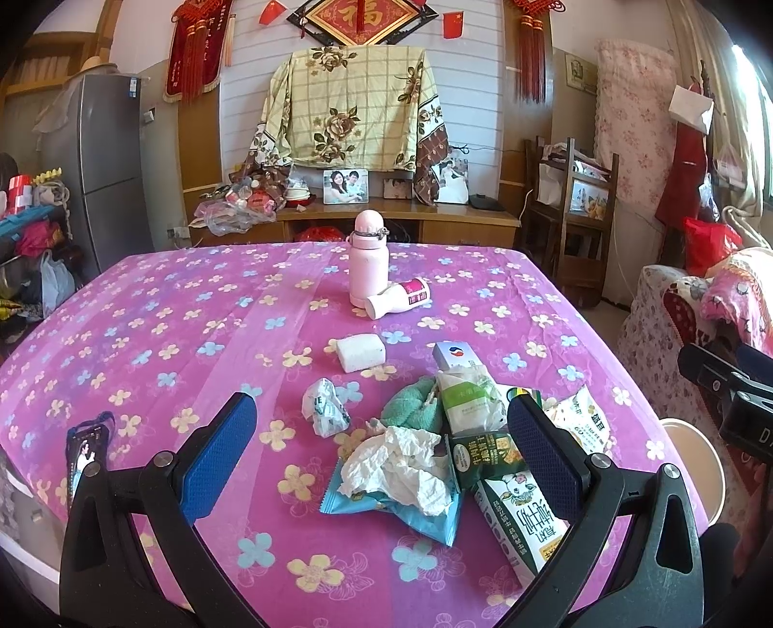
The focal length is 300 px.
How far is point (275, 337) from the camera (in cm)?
45.0
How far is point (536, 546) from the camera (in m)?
0.154
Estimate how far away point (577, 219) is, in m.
1.263
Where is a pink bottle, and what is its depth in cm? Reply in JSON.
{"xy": [368, 256], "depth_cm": 47.6}
